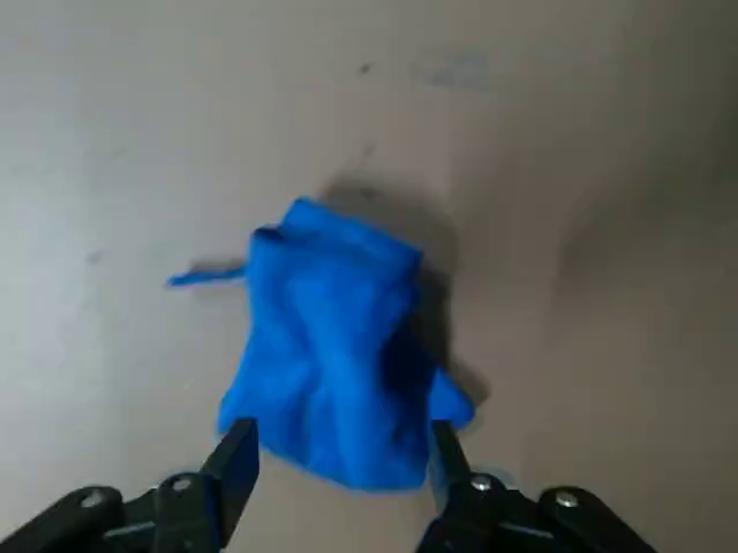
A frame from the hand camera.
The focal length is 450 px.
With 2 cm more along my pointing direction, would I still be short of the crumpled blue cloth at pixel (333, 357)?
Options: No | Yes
Yes
